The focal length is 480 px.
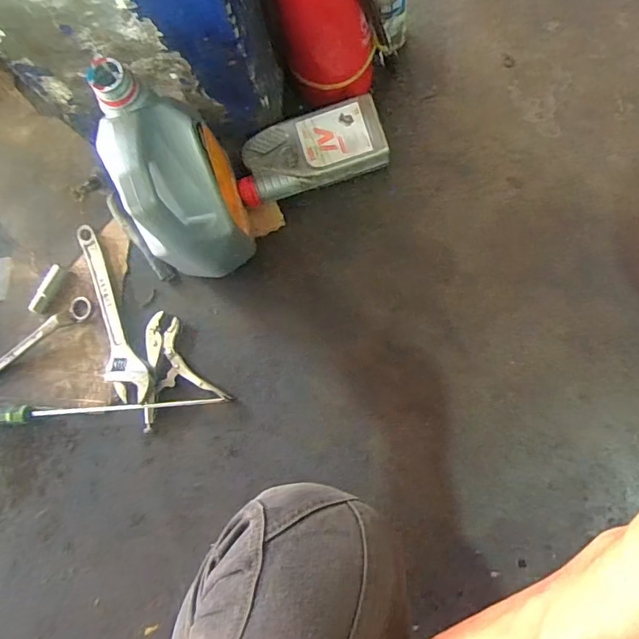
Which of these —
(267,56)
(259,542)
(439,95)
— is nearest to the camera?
(259,542)

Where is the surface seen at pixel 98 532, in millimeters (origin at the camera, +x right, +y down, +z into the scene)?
(-341, 331, 780)

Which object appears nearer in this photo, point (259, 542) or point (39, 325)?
point (259, 542)

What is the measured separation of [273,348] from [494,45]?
0.606m

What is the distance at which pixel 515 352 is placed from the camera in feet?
2.309

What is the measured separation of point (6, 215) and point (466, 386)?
0.751 metres

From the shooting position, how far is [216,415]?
74.6cm

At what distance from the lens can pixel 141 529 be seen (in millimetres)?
777

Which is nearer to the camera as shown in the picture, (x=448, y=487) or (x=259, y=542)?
(x=259, y=542)

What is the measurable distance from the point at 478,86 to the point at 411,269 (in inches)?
12.56

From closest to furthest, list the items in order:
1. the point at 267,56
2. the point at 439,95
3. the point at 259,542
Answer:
the point at 259,542 < the point at 267,56 < the point at 439,95

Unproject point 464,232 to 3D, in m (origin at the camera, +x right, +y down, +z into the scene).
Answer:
(0.226, -0.135, 0.734)

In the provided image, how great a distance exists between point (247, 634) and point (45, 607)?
66.5cm

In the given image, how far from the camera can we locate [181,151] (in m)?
0.571

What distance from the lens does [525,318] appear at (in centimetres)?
70.7

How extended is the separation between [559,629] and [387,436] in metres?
0.498

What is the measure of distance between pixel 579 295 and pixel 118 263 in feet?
2.333

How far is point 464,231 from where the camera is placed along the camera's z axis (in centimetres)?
73.5

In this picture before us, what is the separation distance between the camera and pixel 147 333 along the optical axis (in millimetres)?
756

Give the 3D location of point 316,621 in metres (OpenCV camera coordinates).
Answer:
(-0.001, 0.183, 0.296)

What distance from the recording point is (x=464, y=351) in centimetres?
71.8

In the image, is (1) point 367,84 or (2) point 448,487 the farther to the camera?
(1) point 367,84

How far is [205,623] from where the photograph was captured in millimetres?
333
